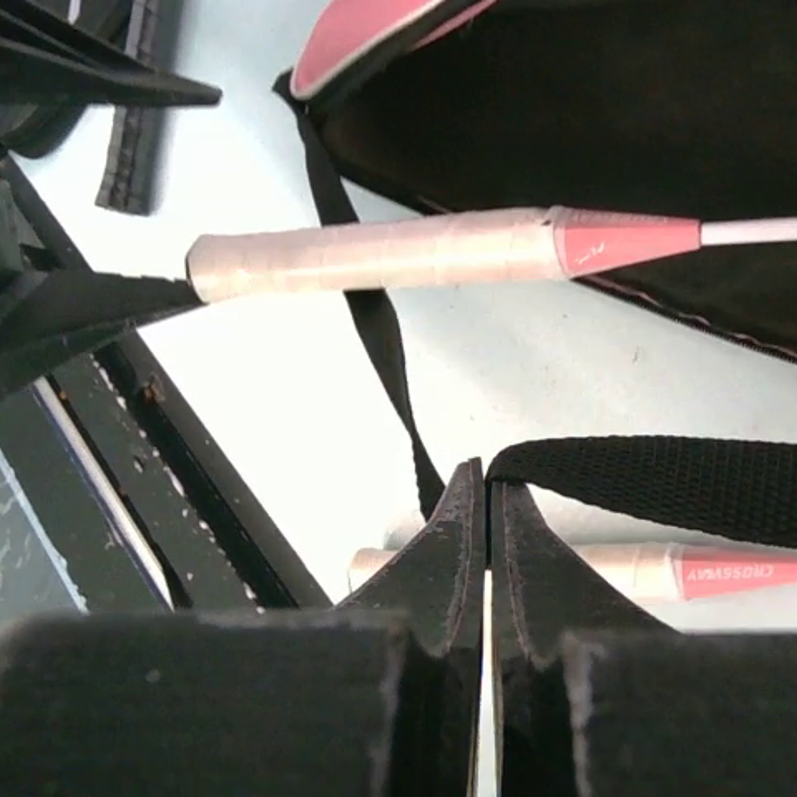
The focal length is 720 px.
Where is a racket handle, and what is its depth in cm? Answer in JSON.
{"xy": [560, 241], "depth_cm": 23.4}
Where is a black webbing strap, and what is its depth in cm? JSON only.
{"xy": [776, 493], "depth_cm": 12.1}
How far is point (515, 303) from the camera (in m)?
0.348
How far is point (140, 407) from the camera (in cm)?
47.2
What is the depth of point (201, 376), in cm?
44.5
